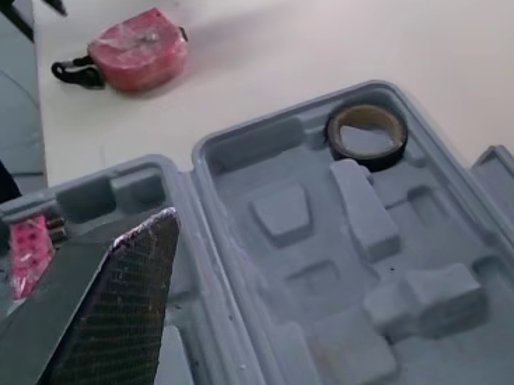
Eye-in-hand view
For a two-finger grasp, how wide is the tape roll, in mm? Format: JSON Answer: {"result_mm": 44}
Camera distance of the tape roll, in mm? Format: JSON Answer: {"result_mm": 299}
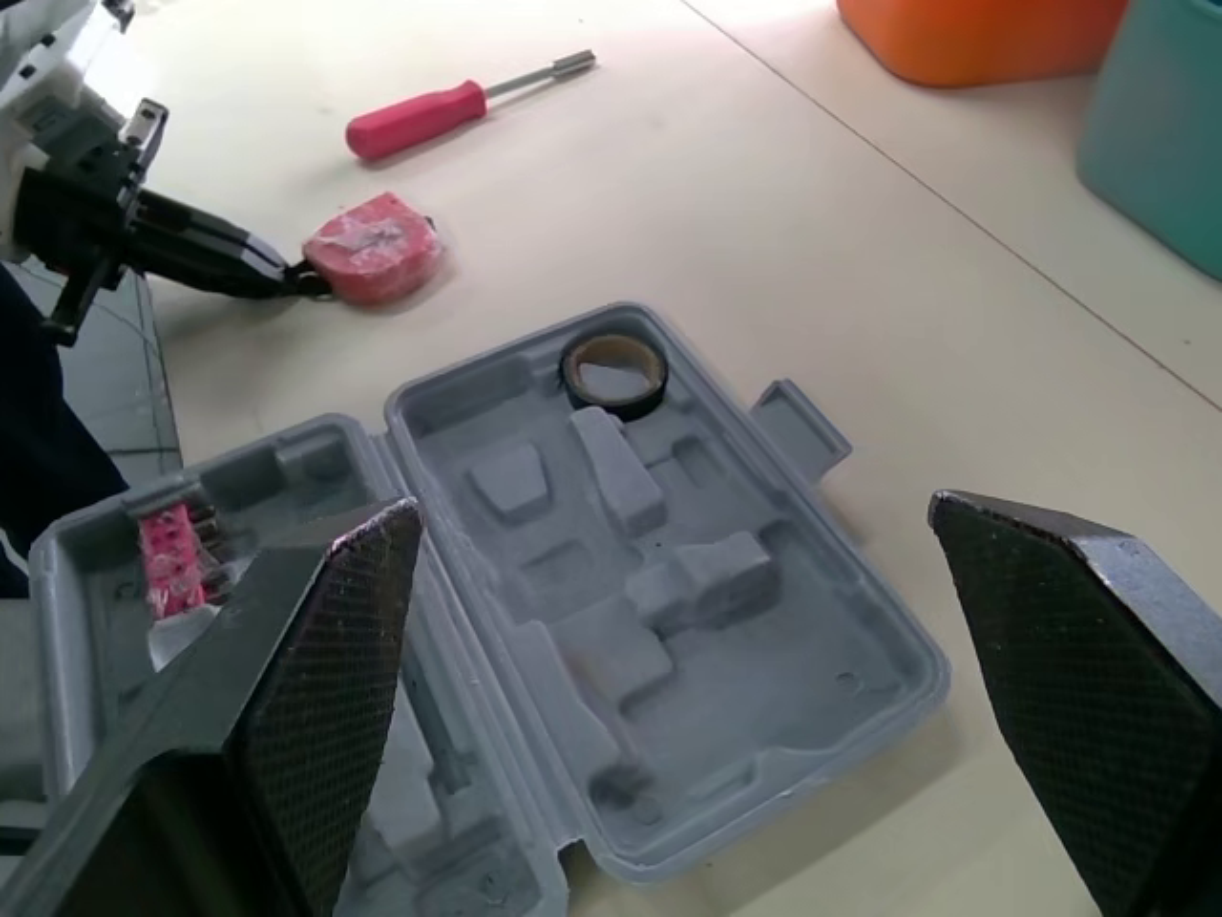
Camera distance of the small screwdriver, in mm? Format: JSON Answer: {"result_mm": 426}
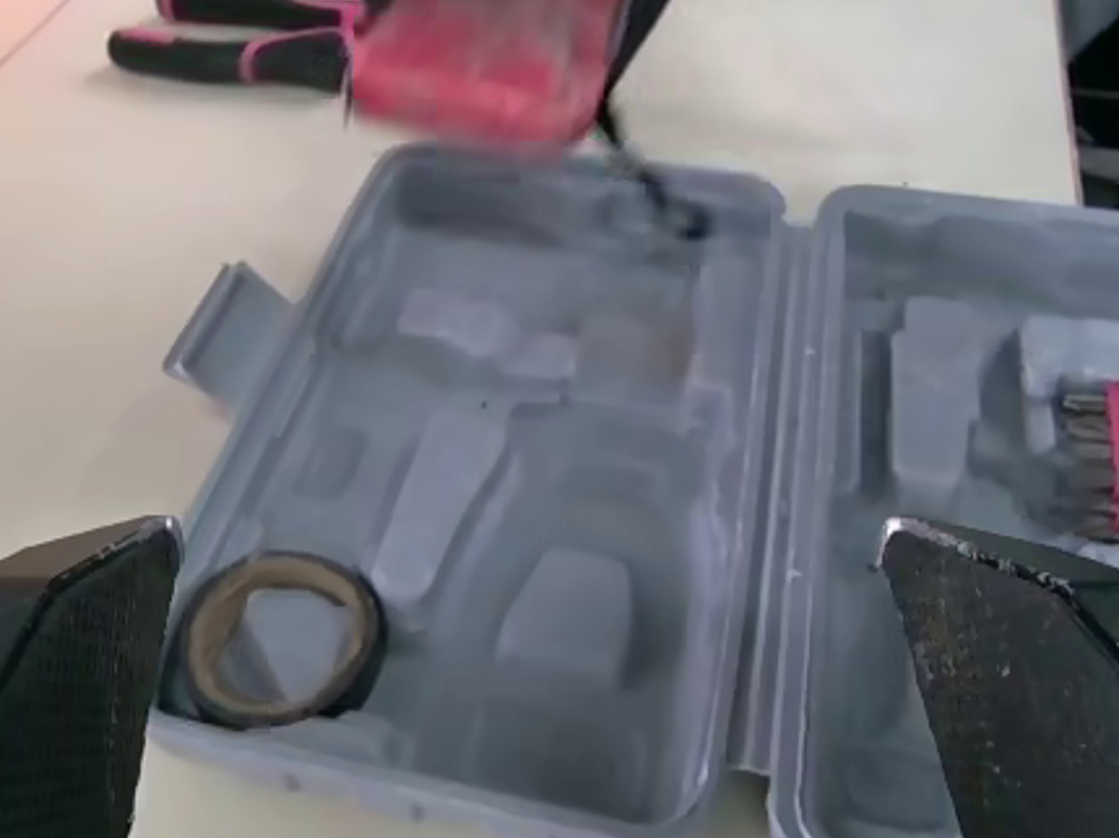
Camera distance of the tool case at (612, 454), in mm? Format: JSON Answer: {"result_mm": 248}
